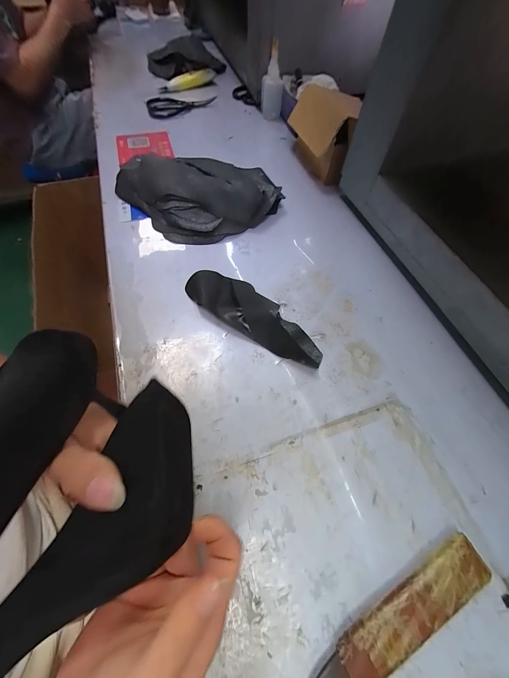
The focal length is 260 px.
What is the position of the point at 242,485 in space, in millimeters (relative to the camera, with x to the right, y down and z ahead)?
(-13, 160, 281)

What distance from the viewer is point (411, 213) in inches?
14.93

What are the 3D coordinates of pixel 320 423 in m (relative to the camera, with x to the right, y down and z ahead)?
(0.081, 0.104, 0.315)

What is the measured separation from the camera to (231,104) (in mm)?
715

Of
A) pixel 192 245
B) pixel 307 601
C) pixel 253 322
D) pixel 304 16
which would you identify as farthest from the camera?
pixel 304 16

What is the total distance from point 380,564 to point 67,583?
0.880 ft

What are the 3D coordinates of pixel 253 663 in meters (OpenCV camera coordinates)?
(0.000, 0.272, 0.216)

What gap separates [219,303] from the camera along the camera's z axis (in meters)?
0.39

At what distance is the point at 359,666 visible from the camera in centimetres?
20.8

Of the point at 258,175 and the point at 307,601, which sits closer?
the point at 307,601

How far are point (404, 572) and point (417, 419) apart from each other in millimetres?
156

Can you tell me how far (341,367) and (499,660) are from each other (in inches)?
11.32

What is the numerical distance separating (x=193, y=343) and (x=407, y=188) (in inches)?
15.35

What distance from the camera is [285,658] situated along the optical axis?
218 mm

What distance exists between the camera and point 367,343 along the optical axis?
374mm

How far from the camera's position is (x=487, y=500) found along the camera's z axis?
0.28 meters

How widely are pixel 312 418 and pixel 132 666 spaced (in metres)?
0.24

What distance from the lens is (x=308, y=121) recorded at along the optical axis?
1.835 feet

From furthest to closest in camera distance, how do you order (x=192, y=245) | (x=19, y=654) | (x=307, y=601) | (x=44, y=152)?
(x=44, y=152) → (x=192, y=245) → (x=307, y=601) → (x=19, y=654)

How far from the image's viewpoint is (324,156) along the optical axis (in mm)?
498

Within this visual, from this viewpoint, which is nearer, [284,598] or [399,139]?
[284,598]

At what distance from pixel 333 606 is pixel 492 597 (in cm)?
15.2

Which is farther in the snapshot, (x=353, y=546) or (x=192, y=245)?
(x=192, y=245)
